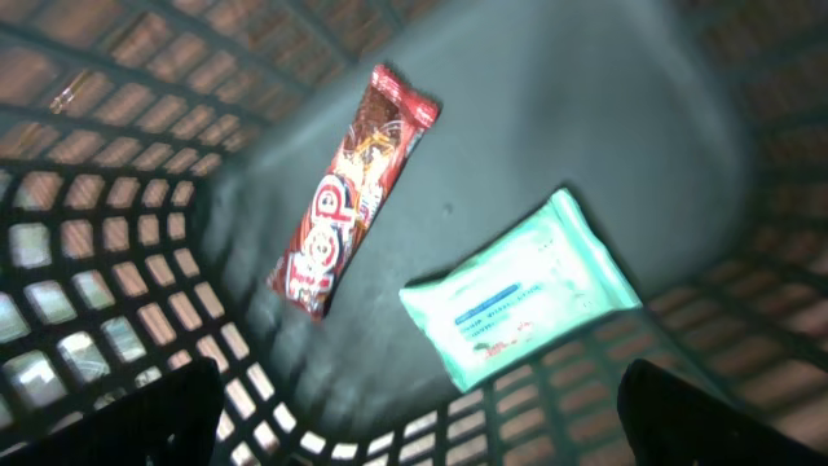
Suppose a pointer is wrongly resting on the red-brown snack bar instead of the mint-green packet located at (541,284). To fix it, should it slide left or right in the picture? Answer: right
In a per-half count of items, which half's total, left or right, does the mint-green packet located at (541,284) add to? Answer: right
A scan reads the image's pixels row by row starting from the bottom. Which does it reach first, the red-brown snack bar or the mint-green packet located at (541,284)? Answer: the mint-green packet
